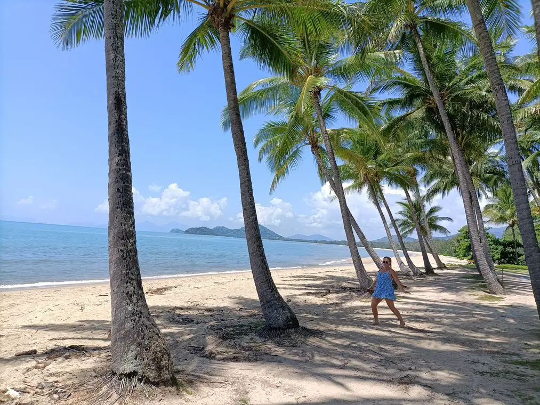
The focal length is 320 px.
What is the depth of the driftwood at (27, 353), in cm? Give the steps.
Edge pixels: (14, 355), (37, 351)
Actual size ~ 32.2 cm
Size in the image = sqrt((37 - 14)**2 + (355 - 351)**2) = 23 px
Depth = focal length * actual size / size in the image = 320 * 32.2 / 23 = 448.0 cm
